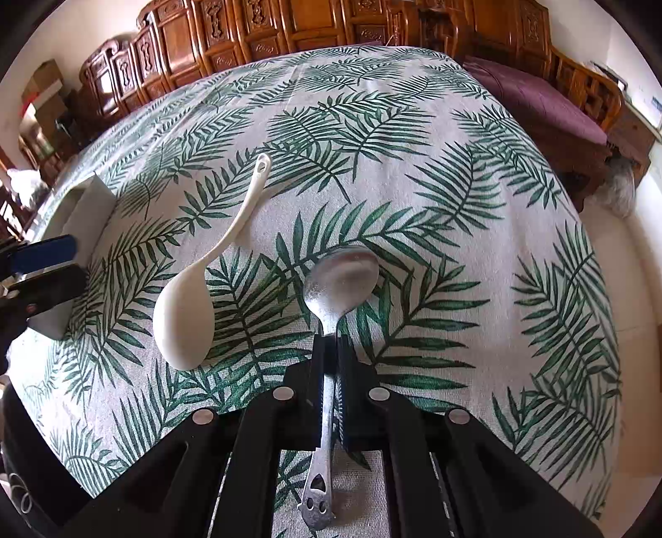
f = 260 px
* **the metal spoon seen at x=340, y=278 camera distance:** 14.0cm.
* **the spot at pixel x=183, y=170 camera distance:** 24.2cm.
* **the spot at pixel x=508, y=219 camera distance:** 15.6cm.
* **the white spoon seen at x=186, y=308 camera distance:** 12.9cm.
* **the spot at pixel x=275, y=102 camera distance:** 29.2cm.
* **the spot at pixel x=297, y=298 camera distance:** 14.8cm.
